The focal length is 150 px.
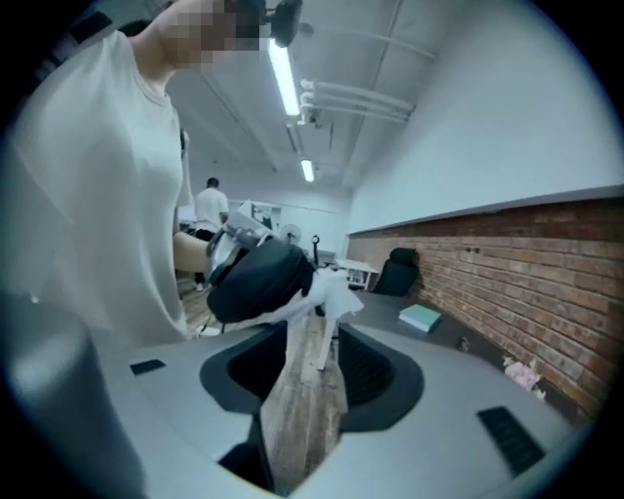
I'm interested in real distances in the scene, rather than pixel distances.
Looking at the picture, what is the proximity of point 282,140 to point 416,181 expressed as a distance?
126.07 inches

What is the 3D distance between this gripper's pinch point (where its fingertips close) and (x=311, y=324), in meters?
1.885

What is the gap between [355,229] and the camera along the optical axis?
3493 mm

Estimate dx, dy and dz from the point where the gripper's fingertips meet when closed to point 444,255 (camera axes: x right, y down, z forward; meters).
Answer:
(0.990, -0.007, 0.786)

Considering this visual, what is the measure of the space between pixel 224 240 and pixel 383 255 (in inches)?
84.84

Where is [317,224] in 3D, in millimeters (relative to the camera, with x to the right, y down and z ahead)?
(109, -832, 4793)

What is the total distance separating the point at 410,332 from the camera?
52.3 cm

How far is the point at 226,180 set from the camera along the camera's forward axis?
15.115 ft

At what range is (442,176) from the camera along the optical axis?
31.85 inches

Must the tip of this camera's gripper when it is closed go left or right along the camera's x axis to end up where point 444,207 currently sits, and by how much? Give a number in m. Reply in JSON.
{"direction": "right", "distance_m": 0.911}

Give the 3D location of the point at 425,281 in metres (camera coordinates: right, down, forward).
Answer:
(0.942, 0.266, 1.049)

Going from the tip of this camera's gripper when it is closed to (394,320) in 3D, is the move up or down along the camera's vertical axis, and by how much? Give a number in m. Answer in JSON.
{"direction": "down", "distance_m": 0.297}

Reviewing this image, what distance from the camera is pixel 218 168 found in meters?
4.515

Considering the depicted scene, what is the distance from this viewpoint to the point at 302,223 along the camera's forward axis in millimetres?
4816

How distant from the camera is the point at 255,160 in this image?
4081 millimetres

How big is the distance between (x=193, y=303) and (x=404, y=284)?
2717 mm

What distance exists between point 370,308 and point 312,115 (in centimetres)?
249.2

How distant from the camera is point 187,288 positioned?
6.976ft

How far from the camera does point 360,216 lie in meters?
3.187

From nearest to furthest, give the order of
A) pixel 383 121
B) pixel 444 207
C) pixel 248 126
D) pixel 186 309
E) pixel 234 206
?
1. pixel 444 207
2. pixel 186 309
3. pixel 383 121
4. pixel 248 126
5. pixel 234 206

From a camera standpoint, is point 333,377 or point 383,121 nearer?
point 333,377

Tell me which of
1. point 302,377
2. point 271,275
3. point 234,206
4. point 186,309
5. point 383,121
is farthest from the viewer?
point 234,206

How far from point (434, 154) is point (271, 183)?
4.756m

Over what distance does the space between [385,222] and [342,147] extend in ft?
7.116

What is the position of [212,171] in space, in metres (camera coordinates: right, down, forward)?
(-3.810, -2.945, 4.432)

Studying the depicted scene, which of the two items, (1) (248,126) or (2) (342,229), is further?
(2) (342,229)

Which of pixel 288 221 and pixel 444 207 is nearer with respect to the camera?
pixel 444 207
